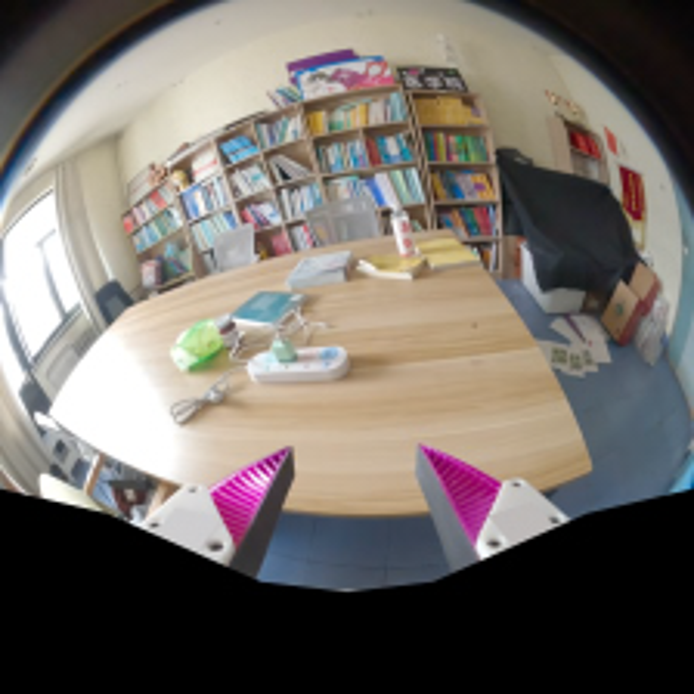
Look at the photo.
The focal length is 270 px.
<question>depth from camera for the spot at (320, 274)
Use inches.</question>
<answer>35.5 in</answer>
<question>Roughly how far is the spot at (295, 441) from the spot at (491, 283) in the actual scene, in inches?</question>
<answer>26.6 in</answer>
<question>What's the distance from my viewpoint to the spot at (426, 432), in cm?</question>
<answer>40.0 cm</answer>
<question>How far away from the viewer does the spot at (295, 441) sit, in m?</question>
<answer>0.440 m</answer>
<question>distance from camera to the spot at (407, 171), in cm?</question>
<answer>173.0 cm</answer>
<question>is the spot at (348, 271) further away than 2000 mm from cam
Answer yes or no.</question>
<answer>no</answer>
